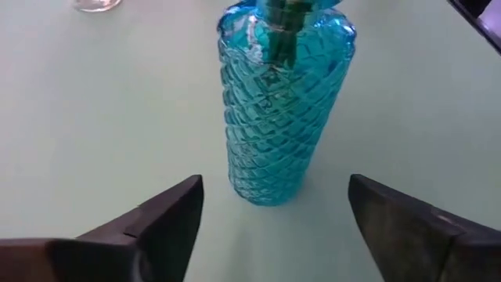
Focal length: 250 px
If the end effector should aim straight at the blue vase seen at [286, 44], what in-plane move is needed? Measure in cm. No need to be exact. Use signs: + is right and up.
Answer: (0, 6)
